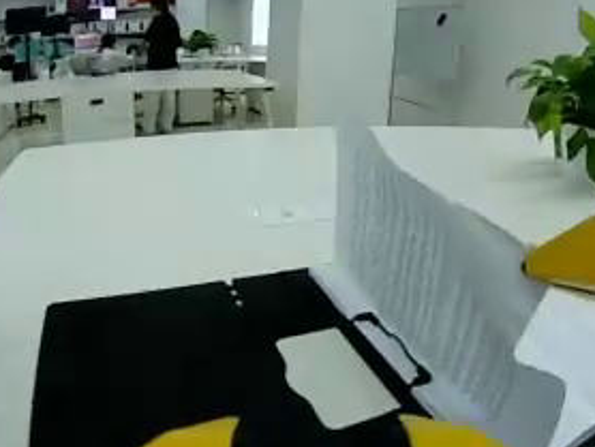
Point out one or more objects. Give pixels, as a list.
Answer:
- page [433,281]

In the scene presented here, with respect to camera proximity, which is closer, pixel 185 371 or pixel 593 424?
pixel 593 424

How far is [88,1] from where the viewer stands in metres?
4.144

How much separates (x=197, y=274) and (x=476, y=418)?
1.000 feet

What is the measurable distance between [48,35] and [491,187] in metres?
5.436

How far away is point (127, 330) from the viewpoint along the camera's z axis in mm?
363

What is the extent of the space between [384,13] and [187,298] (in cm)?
296.3

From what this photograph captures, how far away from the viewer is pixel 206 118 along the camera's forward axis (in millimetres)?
4915

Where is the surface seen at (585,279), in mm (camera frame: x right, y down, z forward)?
(100, 20, 134)

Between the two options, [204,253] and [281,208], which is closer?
[204,253]

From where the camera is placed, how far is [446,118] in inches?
131.48

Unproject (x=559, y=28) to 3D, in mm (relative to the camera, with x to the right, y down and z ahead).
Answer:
(1625, -1219, 2281)

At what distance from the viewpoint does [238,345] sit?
35.7 cm

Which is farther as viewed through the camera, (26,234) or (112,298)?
(26,234)

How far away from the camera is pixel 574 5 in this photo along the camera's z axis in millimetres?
2136

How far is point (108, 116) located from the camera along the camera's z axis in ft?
7.045

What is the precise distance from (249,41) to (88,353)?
21.618ft

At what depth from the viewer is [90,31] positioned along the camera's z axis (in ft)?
14.126
